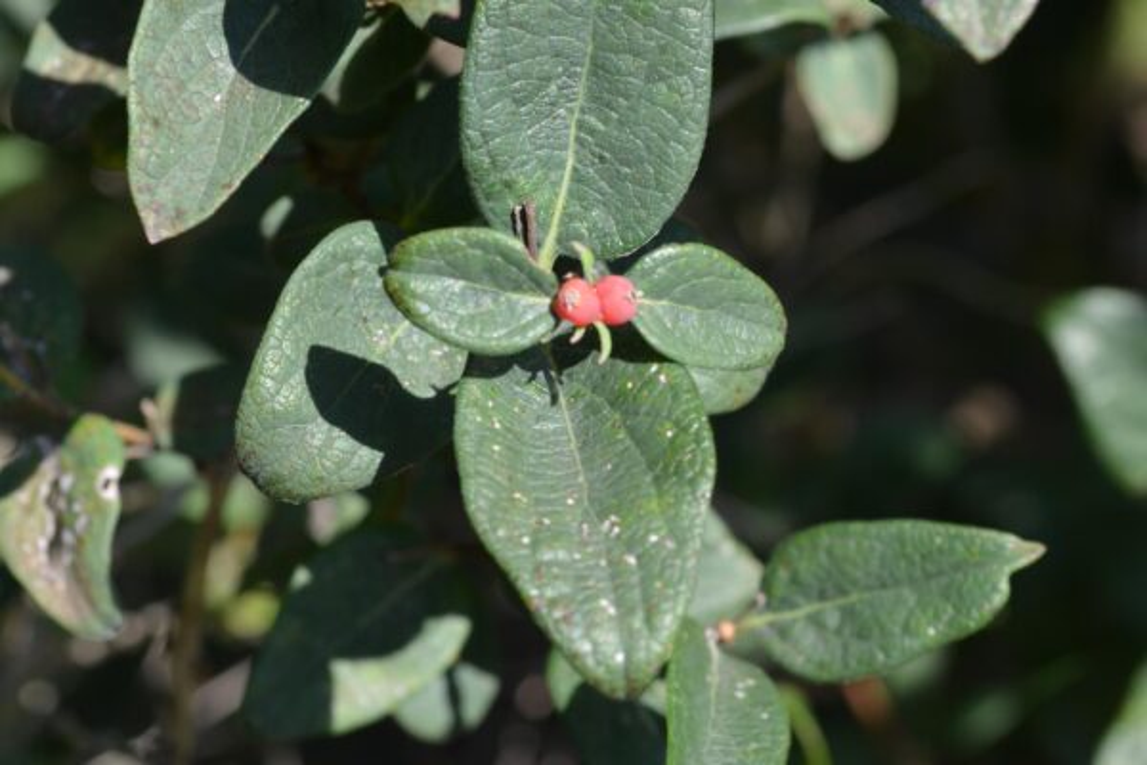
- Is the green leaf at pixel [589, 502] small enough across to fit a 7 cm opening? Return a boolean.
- True
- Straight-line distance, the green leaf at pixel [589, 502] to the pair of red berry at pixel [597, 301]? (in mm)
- It's about 30 mm.
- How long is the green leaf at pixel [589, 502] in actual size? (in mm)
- It comes to about 51 mm.
